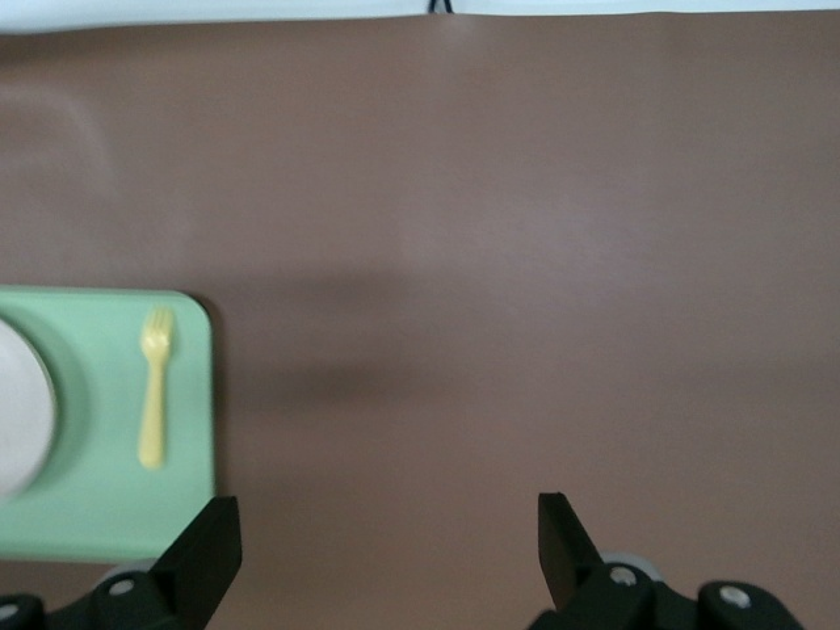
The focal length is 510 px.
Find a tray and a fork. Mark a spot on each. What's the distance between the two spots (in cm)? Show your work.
Tray: at (95, 505), depth: about 50.3 cm
Fork: at (155, 337), depth: about 48.1 cm
Difference in the image plane: about 18.4 cm
Depth difference = 50.3 - 48.1 = 2.2 cm
Straight-line distance = sqrt(difference in the image plane^2 + depth difference^2) = sqrt(18.4^2 + 2.2^2) = 18.5 cm
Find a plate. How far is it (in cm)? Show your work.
Position in the image: (28, 400)
Opposite edges: (27, 343), (27, 486)
Size in pixels = 486 - 343 = 143 px
Actual size: about 14.4 cm
Depth = focal length * actual size / size in pixels = 510 * 14.4 / 143 = 51.4 cm
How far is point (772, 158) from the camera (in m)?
0.447
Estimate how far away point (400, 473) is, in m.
0.490
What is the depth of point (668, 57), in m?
0.443
